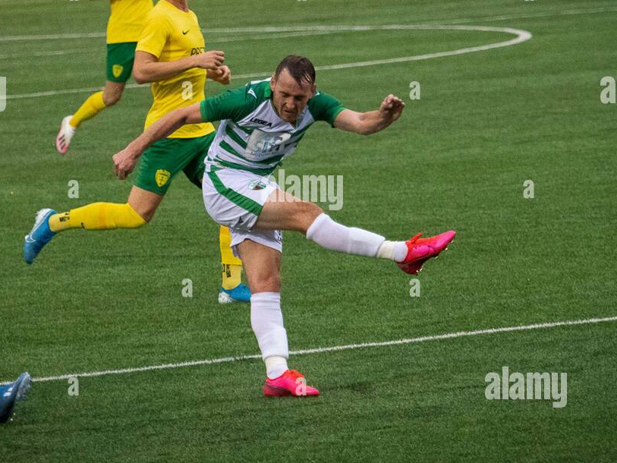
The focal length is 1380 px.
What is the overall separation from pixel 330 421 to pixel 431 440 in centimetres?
62

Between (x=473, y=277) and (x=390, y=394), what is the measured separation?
2599 millimetres

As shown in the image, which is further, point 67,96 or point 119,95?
point 67,96

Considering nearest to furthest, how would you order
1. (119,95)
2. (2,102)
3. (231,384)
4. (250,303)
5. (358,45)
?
(231,384) → (250,303) → (119,95) → (2,102) → (358,45)

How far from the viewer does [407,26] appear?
82.8 feet

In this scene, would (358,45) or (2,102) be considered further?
(358,45)

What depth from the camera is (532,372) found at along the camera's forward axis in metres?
8.35

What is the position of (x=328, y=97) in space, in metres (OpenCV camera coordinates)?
(0.13, -0.82, 8.50)

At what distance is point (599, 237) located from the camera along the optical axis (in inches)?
453

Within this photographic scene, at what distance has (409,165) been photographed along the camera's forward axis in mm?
14580

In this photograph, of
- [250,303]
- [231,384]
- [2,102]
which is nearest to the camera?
[231,384]

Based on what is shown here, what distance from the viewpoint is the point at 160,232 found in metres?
12.4

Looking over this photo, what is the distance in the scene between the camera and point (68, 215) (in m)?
10.9

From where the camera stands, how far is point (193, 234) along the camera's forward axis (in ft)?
40.5

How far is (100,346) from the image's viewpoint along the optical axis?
30.3ft

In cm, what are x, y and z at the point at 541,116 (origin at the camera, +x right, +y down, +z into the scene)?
(282, -139, 1676)

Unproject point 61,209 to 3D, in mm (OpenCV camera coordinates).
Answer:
(-2344, -212, 13106)

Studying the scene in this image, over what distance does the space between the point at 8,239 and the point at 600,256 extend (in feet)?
16.8

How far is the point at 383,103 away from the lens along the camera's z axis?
318 inches

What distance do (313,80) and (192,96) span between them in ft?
9.17

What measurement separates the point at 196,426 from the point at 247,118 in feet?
6.10

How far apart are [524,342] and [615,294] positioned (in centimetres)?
128

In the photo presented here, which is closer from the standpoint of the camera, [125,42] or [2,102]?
[125,42]
